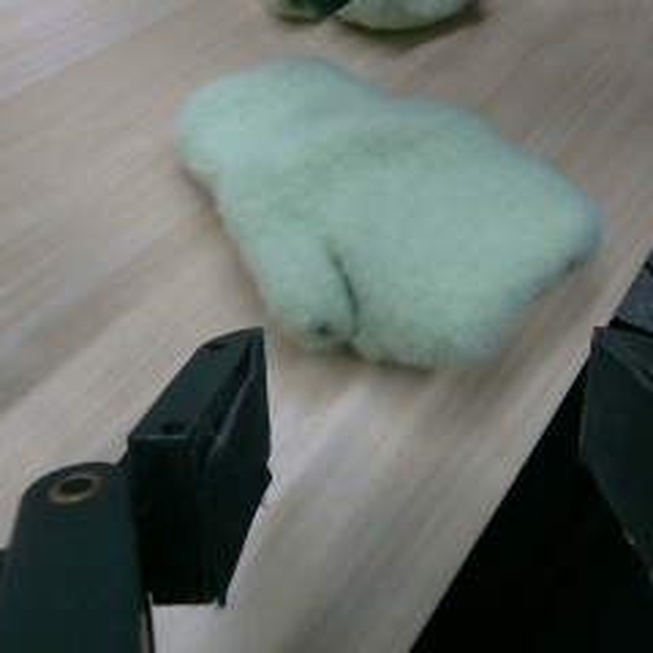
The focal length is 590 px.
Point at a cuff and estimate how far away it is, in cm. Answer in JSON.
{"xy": [485, 259], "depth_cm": 13.9}
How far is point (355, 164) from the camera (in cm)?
14.9
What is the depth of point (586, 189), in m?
0.19
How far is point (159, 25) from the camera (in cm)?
21.7
